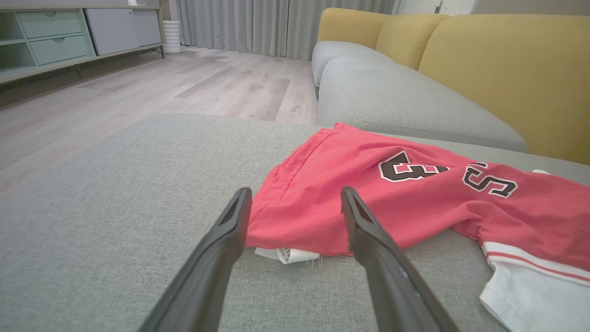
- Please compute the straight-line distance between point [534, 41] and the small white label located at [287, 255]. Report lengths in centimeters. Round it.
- 106 cm
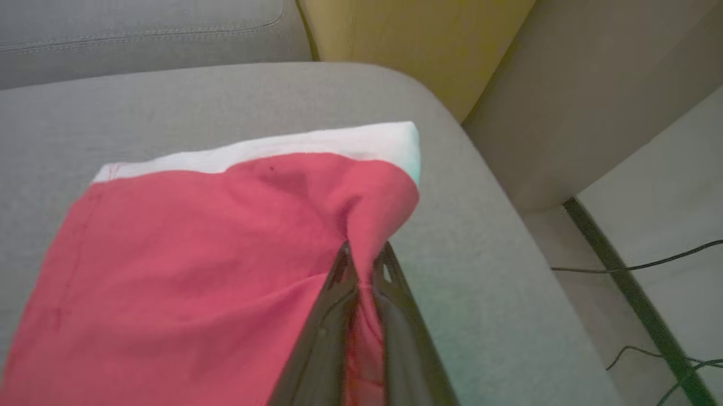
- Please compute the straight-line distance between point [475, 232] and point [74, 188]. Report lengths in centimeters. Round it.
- 26 cm
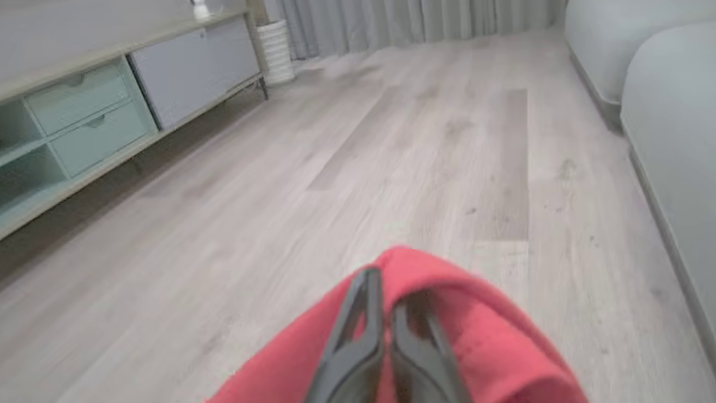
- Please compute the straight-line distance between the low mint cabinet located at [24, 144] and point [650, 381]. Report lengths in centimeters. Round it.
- 182 cm
